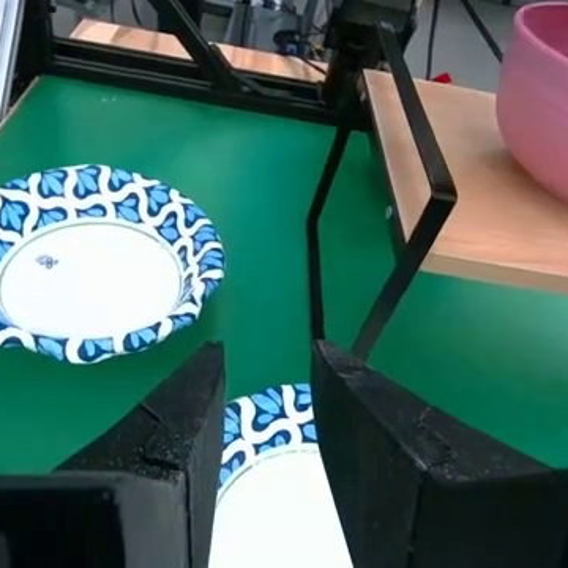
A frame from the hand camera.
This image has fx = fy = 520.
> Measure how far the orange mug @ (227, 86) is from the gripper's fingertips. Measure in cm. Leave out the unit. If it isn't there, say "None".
None
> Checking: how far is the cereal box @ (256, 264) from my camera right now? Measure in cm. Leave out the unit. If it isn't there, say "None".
None
> Please report the distance between the fingertips and the white bowl @ (84, 261). Measure in cm. Leave out the unit. If it isn't there, say "None".
31.5
